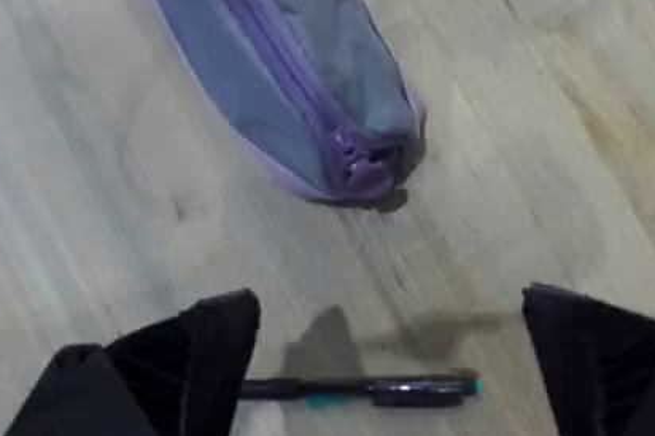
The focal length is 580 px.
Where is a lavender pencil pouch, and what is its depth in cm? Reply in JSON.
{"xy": [294, 67], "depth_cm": 22.7}
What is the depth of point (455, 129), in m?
0.308
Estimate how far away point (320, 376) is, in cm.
31.0
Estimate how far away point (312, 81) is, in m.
0.228
